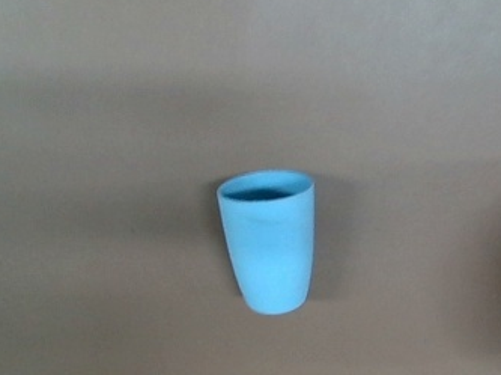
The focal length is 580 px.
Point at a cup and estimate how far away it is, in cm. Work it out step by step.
Position in the image: (268, 241)
Endpoints: (266, 170), (266, 314)
Size in the image = 314 - 170 = 144 px
True size ≈ 12.0 cm
Depth = focal length × true size / size in the image = 580 × 12.0 / 144 = 48.3 cm
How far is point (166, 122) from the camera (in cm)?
48.0
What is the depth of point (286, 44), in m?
0.46
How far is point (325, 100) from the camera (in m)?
0.47
